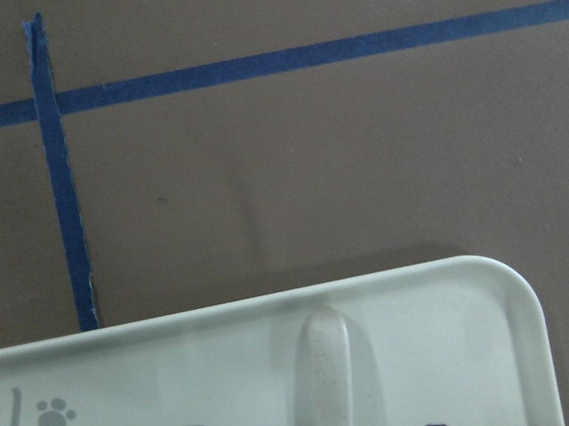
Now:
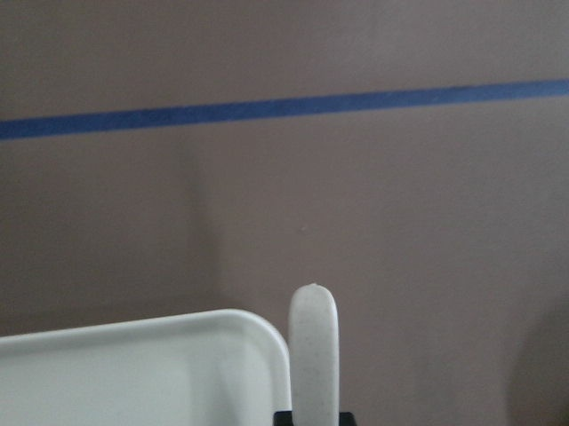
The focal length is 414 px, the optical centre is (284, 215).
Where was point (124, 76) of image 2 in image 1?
out of view
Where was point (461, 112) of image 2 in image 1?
out of view
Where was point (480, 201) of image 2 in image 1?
out of view
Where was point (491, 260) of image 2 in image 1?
out of view
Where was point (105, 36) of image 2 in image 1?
out of view
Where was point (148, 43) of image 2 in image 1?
out of view
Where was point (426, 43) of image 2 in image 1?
out of view
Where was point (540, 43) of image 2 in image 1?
out of view
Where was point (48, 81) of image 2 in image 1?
out of view
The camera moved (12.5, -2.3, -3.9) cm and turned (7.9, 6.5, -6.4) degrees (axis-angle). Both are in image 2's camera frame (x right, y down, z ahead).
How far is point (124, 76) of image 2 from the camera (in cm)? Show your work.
In image 1: out of view, so can't triangulate
Depth ≈ 25.2 cm
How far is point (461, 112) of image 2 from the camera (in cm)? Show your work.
In image 1: out of view, so can't triangulate
Depth ≈ 28.9 cm
